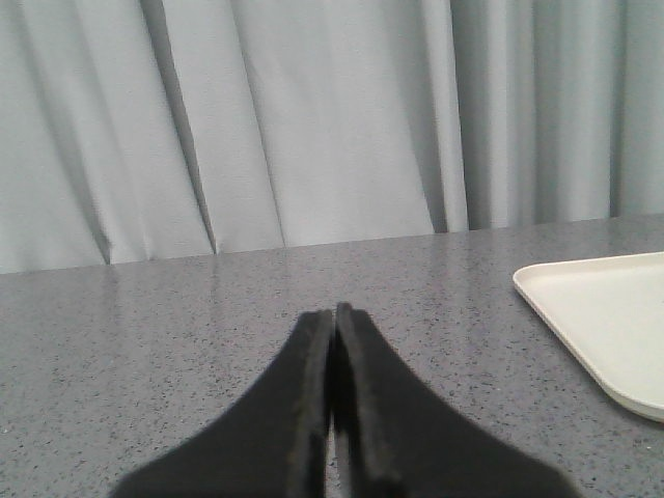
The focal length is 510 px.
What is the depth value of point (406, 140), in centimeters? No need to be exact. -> 62cm.
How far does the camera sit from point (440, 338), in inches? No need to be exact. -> 15in.
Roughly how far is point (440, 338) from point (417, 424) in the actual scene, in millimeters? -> 314mm.
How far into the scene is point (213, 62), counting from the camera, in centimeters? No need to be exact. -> 57cm.
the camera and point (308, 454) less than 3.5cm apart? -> No.
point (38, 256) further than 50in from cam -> No.
